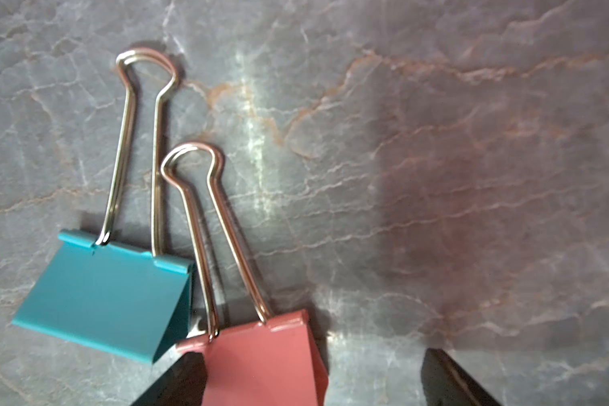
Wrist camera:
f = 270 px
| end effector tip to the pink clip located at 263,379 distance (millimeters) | 18 |
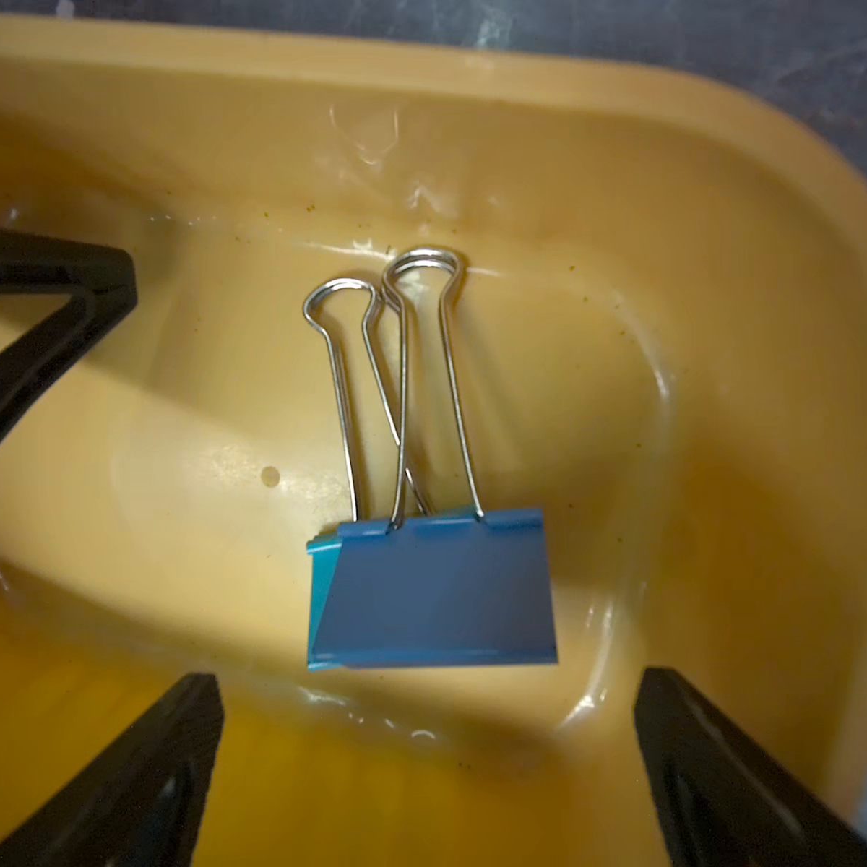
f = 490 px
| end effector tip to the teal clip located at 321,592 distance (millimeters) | 46 |
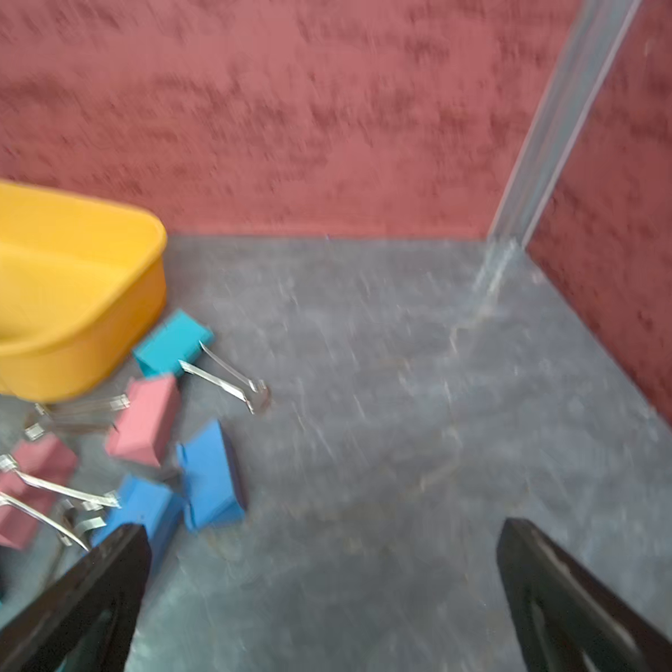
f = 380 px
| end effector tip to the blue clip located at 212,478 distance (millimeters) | 147 |
